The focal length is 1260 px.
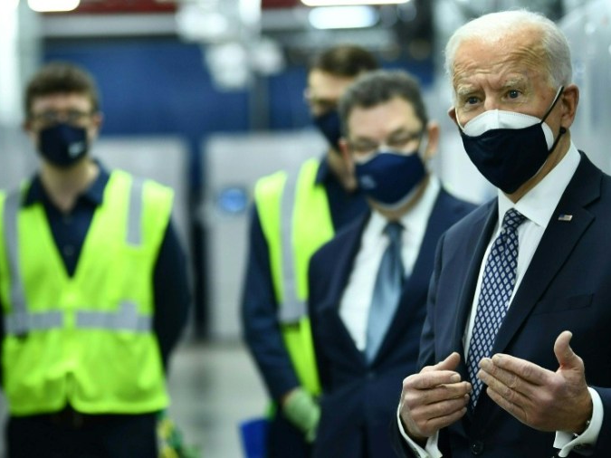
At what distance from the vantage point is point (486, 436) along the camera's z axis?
214 centimetres

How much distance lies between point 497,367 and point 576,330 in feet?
0.62

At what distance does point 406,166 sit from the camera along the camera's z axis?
3.33m

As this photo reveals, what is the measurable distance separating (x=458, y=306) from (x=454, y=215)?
1.04 metres

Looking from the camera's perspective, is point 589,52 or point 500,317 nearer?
point 500,317

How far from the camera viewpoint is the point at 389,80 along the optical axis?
3466 mm

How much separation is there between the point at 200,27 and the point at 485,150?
7847mm

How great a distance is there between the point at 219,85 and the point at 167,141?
6.67ft

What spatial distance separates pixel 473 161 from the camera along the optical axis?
2.22 meters

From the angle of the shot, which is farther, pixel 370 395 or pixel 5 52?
pixel 5 52

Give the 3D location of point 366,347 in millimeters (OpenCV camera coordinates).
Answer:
(156, 304, 3247)

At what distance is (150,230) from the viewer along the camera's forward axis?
4325 mm

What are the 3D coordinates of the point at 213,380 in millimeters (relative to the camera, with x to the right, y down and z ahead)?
(-916, 1505, 12570)

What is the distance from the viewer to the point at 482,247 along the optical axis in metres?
2.32

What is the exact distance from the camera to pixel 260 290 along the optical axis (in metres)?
4.19

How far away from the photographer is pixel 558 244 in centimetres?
208

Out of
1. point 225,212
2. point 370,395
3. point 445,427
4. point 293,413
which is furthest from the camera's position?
point 225,212

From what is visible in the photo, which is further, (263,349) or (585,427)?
(263,349)

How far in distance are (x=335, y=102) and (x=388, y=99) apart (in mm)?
936

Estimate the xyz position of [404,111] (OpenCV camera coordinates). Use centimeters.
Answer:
(27, -32, 344)

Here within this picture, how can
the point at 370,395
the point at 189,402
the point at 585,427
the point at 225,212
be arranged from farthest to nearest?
1. the point at 225,212
2. the point at 189,402
3. the point at 370,395
4. the point at 585,427

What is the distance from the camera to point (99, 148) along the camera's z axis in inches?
610

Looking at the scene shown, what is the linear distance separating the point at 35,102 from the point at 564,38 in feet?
8.44
